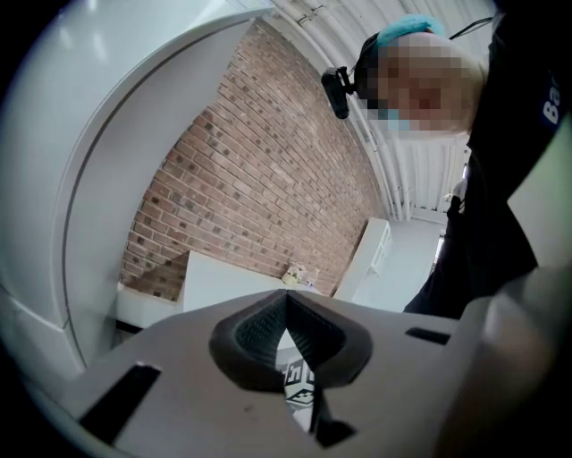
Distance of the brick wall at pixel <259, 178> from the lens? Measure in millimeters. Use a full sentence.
The brick wall at pixel <259, 178> lies at roughly 803 mm from the camera.
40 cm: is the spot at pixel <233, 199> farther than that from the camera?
yes
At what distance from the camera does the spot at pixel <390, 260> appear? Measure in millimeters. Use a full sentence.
The spot at pixel <390, 260> has a depth from the camera of 2293 mm.
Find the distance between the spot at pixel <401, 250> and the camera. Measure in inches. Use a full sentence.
Seen from the camera, the spot at pixel <401, 250> lies at a depth of 88.0 in.
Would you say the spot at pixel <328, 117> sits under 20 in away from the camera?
no
